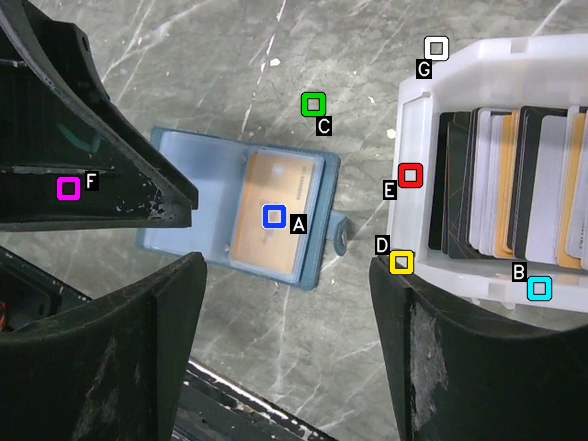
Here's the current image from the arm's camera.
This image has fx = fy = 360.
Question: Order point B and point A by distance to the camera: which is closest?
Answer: Point B.

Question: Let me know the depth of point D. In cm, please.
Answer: 20.8 cm.

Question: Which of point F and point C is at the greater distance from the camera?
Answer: Point C.

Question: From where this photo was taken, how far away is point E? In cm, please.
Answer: 21.3 cm.

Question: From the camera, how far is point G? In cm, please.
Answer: 24.8 cm.

